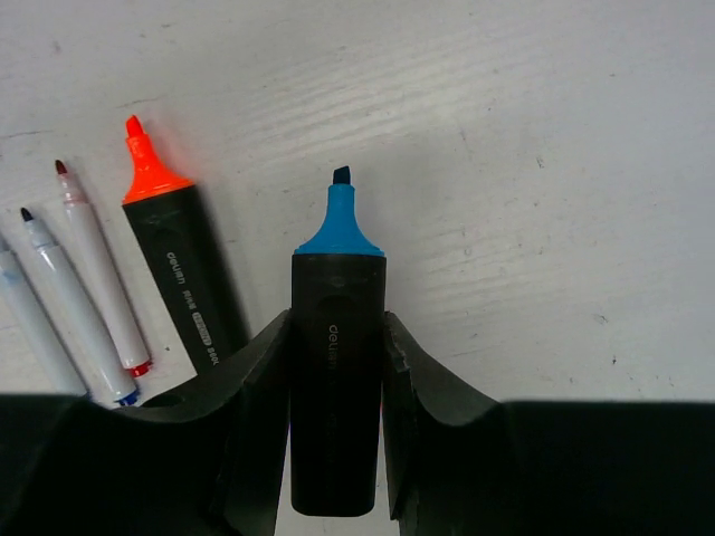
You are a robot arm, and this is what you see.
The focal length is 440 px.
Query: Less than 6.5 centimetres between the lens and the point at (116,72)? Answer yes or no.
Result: no
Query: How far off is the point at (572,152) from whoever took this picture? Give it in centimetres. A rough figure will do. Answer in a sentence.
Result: The distance between the lens and the point at (572,152) is 15 centimetres.
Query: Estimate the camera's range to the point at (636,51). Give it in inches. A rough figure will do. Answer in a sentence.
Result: Relative to the camera, the point at (636,51) sits at a depth of 6 inches.
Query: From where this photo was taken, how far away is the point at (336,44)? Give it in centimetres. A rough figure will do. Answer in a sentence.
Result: The point at (336,44) is at a depth of 15 centimetres.
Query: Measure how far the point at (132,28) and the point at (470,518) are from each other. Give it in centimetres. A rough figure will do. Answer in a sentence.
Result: The distance separating the point at (132,28) and the point at (470,518) is roughly 18 centimetres.
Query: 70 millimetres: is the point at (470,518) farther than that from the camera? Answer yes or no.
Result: no
